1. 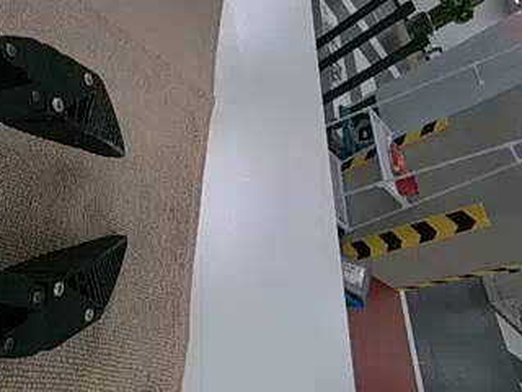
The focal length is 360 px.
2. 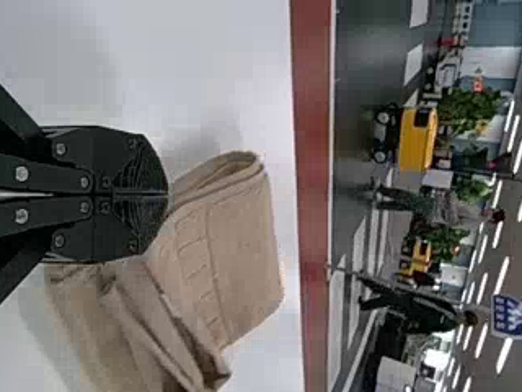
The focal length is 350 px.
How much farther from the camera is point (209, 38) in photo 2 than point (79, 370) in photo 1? 15.1 cm
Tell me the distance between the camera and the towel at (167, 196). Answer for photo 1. approximately 25.1 cm
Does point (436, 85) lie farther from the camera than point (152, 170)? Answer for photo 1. yes
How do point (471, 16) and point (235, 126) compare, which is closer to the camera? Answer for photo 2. point (235, 126)
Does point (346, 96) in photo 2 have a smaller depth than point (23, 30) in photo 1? no
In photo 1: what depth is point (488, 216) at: approximately 179.8 cm
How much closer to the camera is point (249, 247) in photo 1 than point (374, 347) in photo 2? 834.4 cm
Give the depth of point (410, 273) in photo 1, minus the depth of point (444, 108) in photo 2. -580.4 cm
